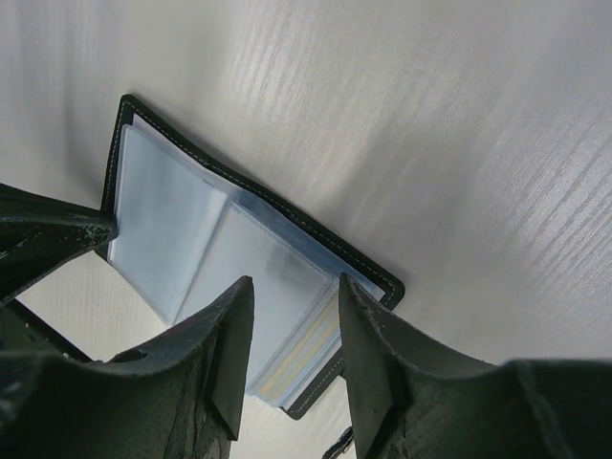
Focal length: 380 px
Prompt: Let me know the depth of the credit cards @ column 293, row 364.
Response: 17.9 cm

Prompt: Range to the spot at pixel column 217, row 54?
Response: 15.3 cm

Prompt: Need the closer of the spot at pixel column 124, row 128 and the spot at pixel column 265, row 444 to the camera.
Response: The spot at pixel column 124, row 128

